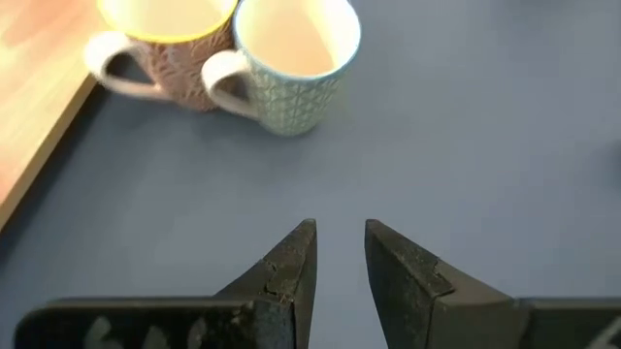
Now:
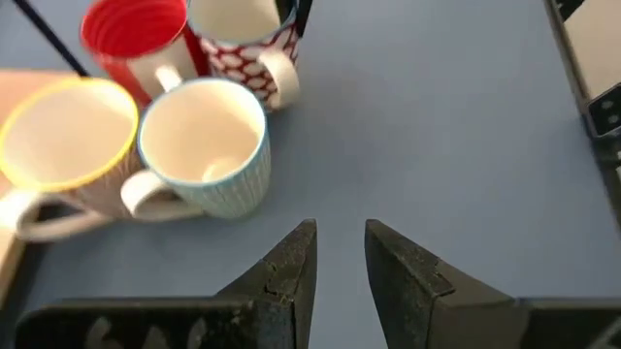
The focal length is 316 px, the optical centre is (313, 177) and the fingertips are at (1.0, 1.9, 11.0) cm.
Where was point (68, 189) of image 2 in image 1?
[159, 43]
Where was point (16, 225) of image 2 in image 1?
[101, 65]
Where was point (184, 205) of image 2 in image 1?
[246, 103]
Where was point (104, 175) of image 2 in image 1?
[194, 42]
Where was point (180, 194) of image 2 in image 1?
[258, 84]
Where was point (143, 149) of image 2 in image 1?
[237, 26]
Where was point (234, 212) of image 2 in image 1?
[291, 125]
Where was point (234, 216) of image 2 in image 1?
[286, 131]
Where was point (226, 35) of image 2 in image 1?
out of view
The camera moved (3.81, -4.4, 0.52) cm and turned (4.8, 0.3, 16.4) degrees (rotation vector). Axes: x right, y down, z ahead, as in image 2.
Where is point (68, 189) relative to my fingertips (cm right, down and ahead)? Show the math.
Same point in image 1: (159, 43)
Lens distortion: small
Corrected for the turn = (159, 43) rotated by (-4.8, -0.3, -16.4) degrees = (134, 120)
Disparity in y = 120 - 189 = -69 px
Pixels from centre = 120 - 177 = -57 px
Depth = (focal length · move down - pixels from centre · move ahead) / disparity = (316 · (-4.4) - (-57) · 0.52) / (-69) = (-1390.4 - (-29.64)) / (-69) = -1360.76 / (-69) = 19.7 cm
Right of the camera ≈ -15.5 cm
Down from the camera ≈ 0.7 cm
From the fingertips = (right, down, depth) - fingertips = (-15.5, 0.7, 19.7) - (1.0, 1.9, 11.0) = (-16.5, -1.2, 8.7) cm
Would closing now pinch that exact spot? no
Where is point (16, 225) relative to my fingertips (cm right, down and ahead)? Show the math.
Same point in image 1: (101, 65)
Lens distortion: small
Corrected for the turn = (101, 65) rotated by (-4.8, -0.3, -16.4) degrees = (83, 156)
Disparity in y = 156 - 225 = -69 px
Pixels from centre = 156 - 177 = -21 px
Depth = (focal length · move down - pixels from centre · move ahead) / disparity = (316 · (-4.4) - (-21) · 0.52) / (-69) = (-1390.4 - (-10.92)) / (-69) = -1379.48 / (-69) = 20.0 cm
Right of the camera ≈ -19.1 cm
Down from the camera ≈ 3.1 cm
From the fingertips = (right, down, depth) - fingertips = (-19.1, 3.1, 20.0) - (1.0, 1.9, 11.0) = (-20.1, 1.2, 9.0) cm
Would closing now pinch that exact spot? no
